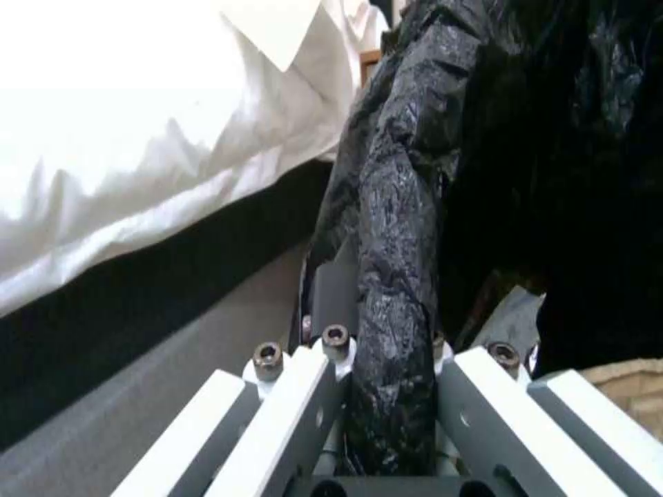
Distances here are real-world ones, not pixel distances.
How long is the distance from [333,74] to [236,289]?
0.302m

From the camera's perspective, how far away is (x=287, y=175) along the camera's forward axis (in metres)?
0.596

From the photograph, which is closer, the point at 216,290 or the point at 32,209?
the point at 32,209

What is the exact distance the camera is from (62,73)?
0.973ft

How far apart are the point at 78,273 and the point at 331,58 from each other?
366 millimetres

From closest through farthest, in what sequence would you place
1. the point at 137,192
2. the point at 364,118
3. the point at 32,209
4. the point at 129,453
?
the point at 364,118
the point at 32,209
the point at 137,192
the point at 129,453

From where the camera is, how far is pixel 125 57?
33.5 centimetres

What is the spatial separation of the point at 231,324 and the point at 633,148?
530mm

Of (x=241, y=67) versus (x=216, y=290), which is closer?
(x=241, y=67)

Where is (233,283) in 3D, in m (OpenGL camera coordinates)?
(-0.163, -0.039, -0.550)

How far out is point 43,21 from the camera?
0.293 metres

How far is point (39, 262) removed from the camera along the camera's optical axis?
29.4cm

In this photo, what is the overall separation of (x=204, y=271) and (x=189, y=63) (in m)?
0.213

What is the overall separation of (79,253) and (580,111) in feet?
1.338

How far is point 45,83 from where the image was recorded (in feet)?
0.941

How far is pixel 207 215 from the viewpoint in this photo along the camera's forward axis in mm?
429

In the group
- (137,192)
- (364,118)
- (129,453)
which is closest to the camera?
(364,118)

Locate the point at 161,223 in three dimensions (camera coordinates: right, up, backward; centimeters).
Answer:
(-19.4, 2.4, -38.0)

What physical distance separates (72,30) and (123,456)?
0.362 metres

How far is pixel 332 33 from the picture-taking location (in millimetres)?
445

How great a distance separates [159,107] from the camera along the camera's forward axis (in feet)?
1.172

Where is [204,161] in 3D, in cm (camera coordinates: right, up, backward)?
(-15.5, 8.1, -40.6)
